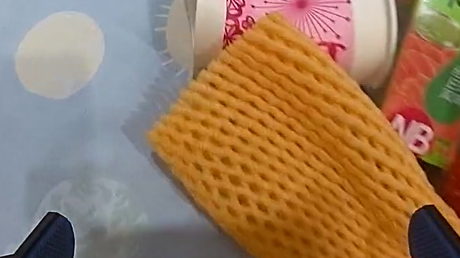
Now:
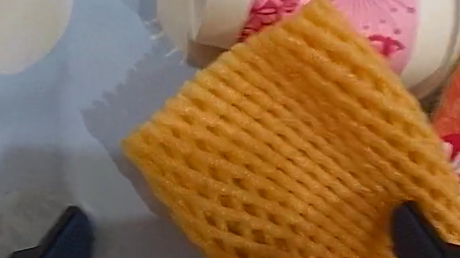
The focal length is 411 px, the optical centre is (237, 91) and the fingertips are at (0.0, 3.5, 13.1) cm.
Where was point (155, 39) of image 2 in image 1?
[166, 64]
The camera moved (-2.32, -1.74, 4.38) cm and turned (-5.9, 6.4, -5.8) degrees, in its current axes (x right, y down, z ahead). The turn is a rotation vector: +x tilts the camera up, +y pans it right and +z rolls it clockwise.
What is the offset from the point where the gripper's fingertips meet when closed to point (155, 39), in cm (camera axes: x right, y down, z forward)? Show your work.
In image 1: (166, 64)
Lens distortion: small
Corrected for the turn = (166, 64) rotated by (5.9, -6.4, 5.8) degrees = (122, 10)
Shift in x = 122 - 155 = -33 px
Pixels from centre = 122 - 237 = -115 px
Depth = (focal length * move right - pixels from centre * move ahead) / shift = (411 * (-2.32) - (-115) * 4.38) / (-33) = (-953.52 - (-503.7)) / (-33) = -449.82 / (-33) = 13.6 cm
Right of the camera = (x - centre x) * depth / focal length = (155 - 237) * 13.6 / 411 = -2.7 cm
Down from the camera = (y - centre y) * depth / focal length = (39 - 91) * 13.6 / 411 = -1.7 cm
From the fingertips = (right, down, depth) - fingertips = (-2.7, -1.7, 13.6) - (0.0, 3.5, 13.1) = (-2.7, -5.2, 0.5) cm
Would closing now pinch that exact spot? no
